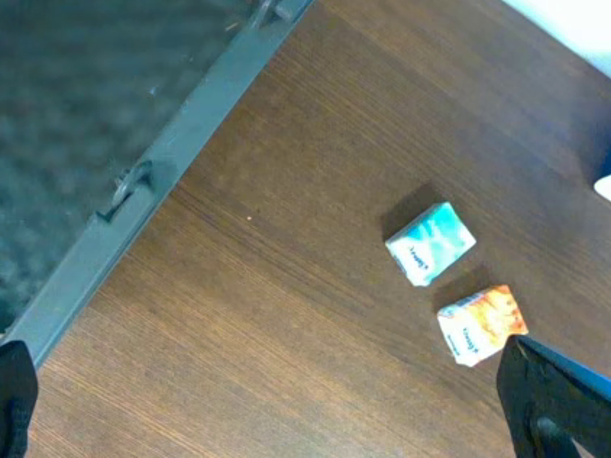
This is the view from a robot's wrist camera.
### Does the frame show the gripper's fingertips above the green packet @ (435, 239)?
no

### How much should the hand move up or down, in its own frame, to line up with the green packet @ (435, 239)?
down by 6.6 in

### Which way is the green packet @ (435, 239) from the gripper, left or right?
right

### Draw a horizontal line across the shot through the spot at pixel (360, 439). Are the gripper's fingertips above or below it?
above

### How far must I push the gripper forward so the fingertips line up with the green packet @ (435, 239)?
roughly 12.8 in

